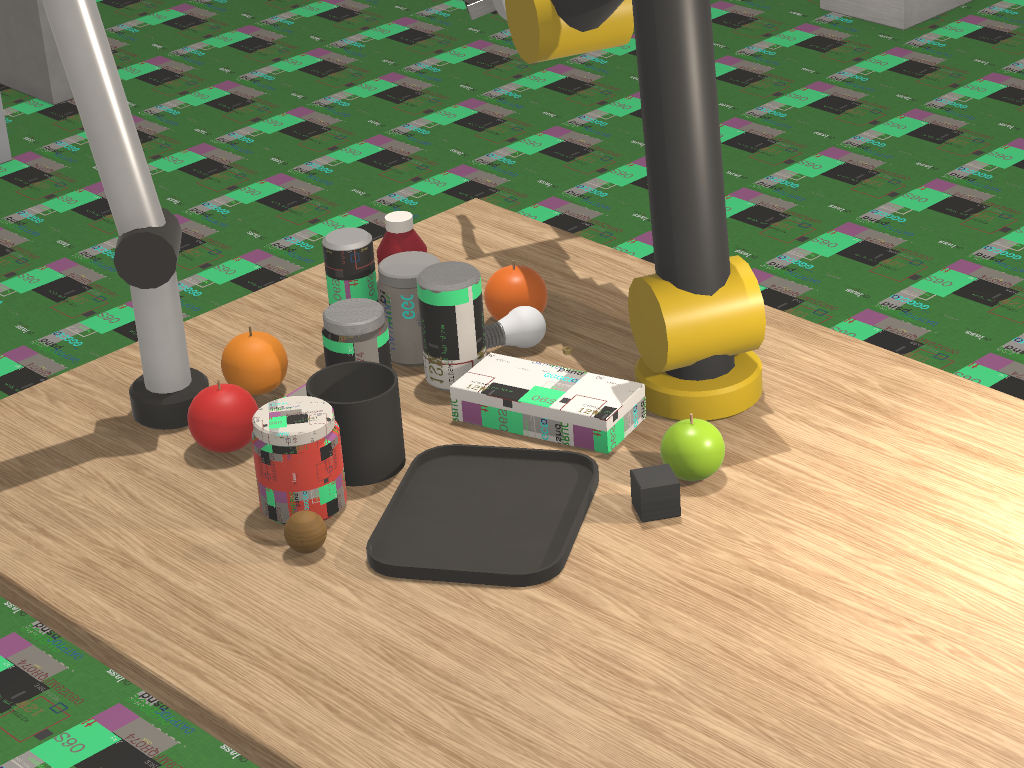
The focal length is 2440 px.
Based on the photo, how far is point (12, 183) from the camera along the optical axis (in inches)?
196.70

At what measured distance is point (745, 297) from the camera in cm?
241.5

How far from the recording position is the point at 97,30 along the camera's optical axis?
2.33 metres

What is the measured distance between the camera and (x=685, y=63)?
231.8cm

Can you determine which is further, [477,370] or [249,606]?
[477,370]

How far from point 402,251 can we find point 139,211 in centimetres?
33.3

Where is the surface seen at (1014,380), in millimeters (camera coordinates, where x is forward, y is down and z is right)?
(3960, -6, 815)

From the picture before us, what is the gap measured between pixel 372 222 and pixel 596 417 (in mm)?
2370

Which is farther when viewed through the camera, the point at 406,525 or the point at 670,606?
the point at 406,525

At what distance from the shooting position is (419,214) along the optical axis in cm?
471.8

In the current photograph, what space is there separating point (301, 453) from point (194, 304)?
2197mm

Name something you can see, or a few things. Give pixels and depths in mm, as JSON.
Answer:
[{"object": "block", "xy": [655, 493], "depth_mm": 2261}, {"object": "jar", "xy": [298, 458], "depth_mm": 2270}]

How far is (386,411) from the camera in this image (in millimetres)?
2349

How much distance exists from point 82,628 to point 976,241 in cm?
262.0

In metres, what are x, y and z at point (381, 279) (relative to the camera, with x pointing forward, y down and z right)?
(2.558, -0.110, -0.137)

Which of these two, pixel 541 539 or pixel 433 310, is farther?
pixel 433 310

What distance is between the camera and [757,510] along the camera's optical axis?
228.0 centimetres

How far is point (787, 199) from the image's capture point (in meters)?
4.67
